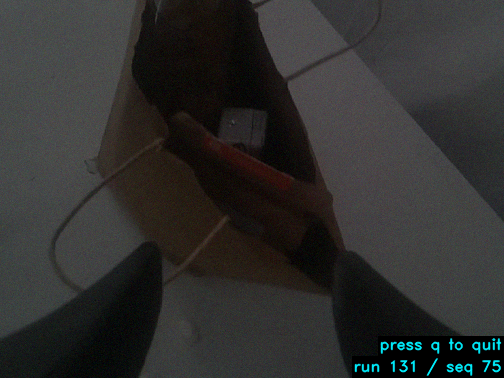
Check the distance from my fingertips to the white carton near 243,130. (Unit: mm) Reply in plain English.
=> The Euclidean distance from the gripper fingertips to the white carton near 243,130 is 239 millimeters.
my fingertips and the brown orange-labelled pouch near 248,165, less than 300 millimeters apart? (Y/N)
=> Y.
